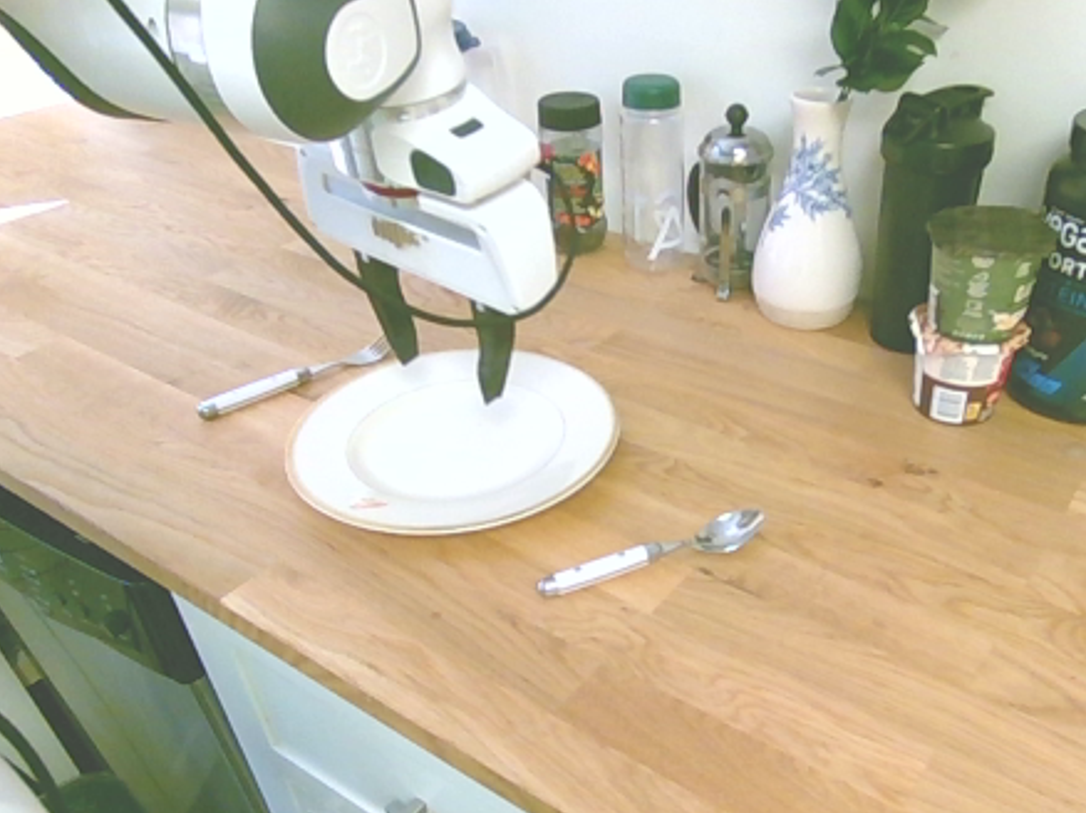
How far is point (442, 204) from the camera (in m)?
0.57
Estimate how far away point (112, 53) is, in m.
0.46
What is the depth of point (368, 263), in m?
0.69
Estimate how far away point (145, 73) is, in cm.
46.4
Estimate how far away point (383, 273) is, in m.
0.69
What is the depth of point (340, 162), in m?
0.58
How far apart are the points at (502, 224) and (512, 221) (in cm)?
0.8
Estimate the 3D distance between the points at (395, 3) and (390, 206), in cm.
16.6
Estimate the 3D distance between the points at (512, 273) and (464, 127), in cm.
8.6
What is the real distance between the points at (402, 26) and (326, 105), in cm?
6.2
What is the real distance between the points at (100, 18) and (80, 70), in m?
0.03
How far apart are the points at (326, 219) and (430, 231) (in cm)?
10.9
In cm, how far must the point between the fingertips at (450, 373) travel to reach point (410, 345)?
4.0
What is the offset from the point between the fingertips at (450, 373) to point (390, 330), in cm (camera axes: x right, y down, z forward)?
-4.2, -3.0, -0.7
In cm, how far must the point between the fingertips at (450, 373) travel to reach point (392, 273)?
8.1
